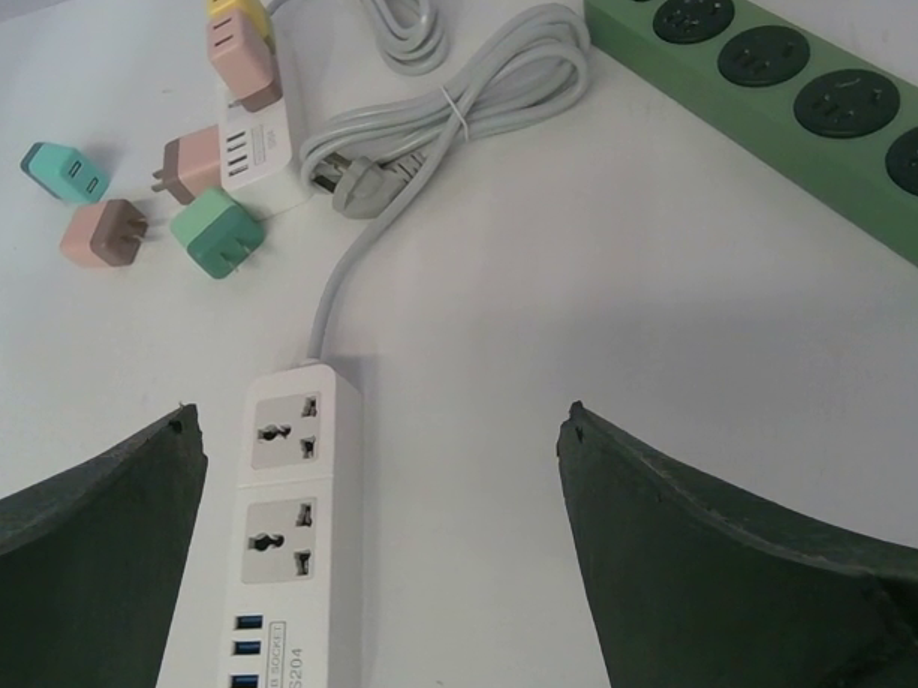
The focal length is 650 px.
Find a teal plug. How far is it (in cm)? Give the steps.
Pixel: (217, 231)
Opposite edges: (190, 206), (244, 260)
Size in the image = √((244 - 190)² + (260 - 206)²) = 76 px
Actual size ≈ 4.7 cm
Distance = focal length · actual size / size in the image = 650 · 4.7 / 76 = 40.2 cm
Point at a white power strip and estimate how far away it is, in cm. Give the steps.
Pixel: (292, 600)
Opposite edges: (232, 533), (361, 535)
Size in the image = √((361 - 232)² + (535 - 533)²) = 129 px
Actual size ≈ 5.6 cm
Distance = focal length · actual size / size in the image = 650 · 5.6 / 129 = 28.2 cm
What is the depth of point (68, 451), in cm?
37.8
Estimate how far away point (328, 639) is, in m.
0.246
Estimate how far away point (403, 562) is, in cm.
27.8
